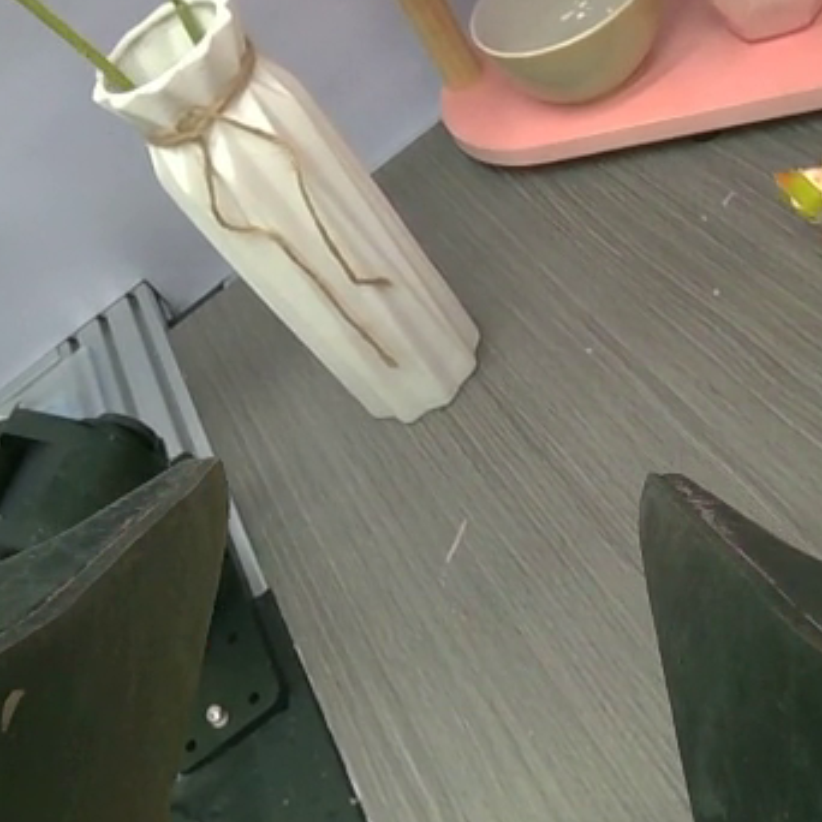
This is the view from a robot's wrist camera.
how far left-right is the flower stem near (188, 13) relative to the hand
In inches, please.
left by 4.3 inches
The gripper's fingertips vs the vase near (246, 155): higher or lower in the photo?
lower
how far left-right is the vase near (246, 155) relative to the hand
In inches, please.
left by 3.3 inches
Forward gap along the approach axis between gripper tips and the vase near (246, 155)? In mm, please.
247 millimeters
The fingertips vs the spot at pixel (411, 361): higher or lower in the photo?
lower
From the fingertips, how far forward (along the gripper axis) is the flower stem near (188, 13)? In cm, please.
29.6 centimeters
